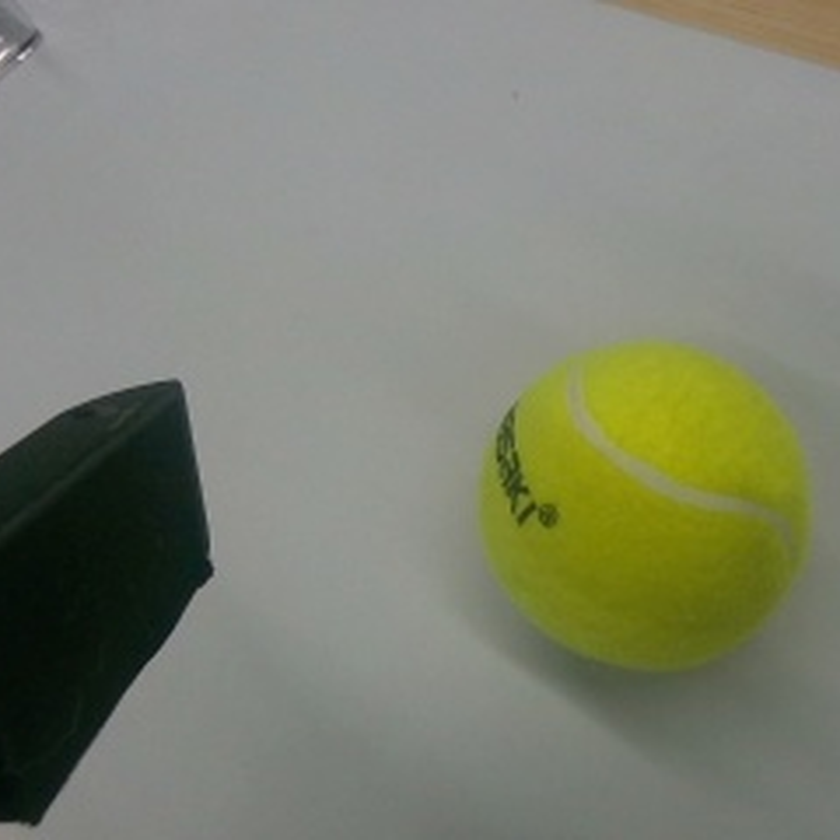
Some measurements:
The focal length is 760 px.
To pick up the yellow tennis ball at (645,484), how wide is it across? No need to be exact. 0.06 m
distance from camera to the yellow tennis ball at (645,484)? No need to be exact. 0.13 m
